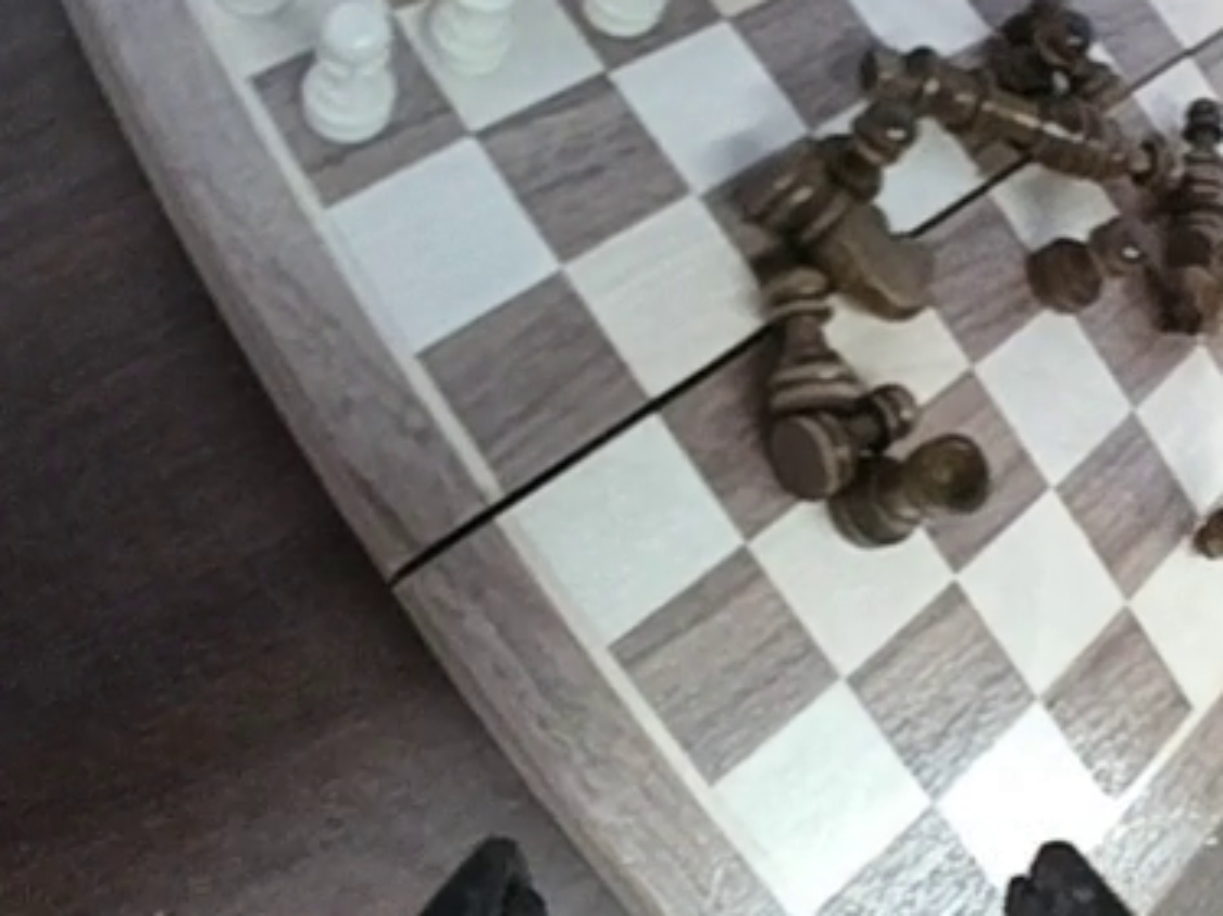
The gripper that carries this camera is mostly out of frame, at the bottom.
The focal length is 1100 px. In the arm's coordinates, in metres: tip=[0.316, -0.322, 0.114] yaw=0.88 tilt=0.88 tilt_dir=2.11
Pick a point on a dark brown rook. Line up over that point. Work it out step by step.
Dark brown rook: at (813, 451)
Spot straight below the gripper: (589, 836)
Gap right in the image ~ 0.032 m
Gap up in the image ~ 0.065 m
Image right, in the arm's axes = (cos(yaw), sin(yaw)) = (cos(0.88), sin(0.88)) = (0.637, 0.771)
Image up, in the arm's axes = (-sin(yaw), cos(yaw)) = (-0.771, 0.637)
Move = gap right * image right + gap up * image up = 0.032 * (0.637, 0.771) + 0.065 * (-0.771, 0.637) = (-0.030, 0.066) m
Goal = tip + move = (0.316, -0.322) + (-0.030, 0.066) = (0.286, -0.256) m
Distance to move = sqrt((-0.030)**2 + 0.066**2) = 0.072 m
Lined up already (within 0.02 m)? 0.072 >= 0.02, so no
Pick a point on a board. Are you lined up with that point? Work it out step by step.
Board: at (807, 738)
Spot straight below the gripper: (589, 836)
Gap right in the image ~ 0.037 m
Gap up in the image ~ 0.018 m
Image right, in the arm's axes = (cos(yaw), sin(yaw)) = (cos(0.88), sin(0.88)) = (0.637, 0.771)
Image up, in the arm's axes = (-sin(yaw), cos(yaw)) = (-0.771, 0.637)
Move = gap right * image right + gap up * image up = 0.037 * (0.637, 0.771) + 0.018 * (-0.771, 0.637) = (0.010, 0.040) m
Goal = tip + move = (0.316, -0.322) + (0.010, 0.040) = (0.326, -0.282) m
Distance to move = sqrt(0.010**2 + 0.040**2) = 0.041 m
Lined up (within 0.02 m)? 0.041 >= 0.02, so no
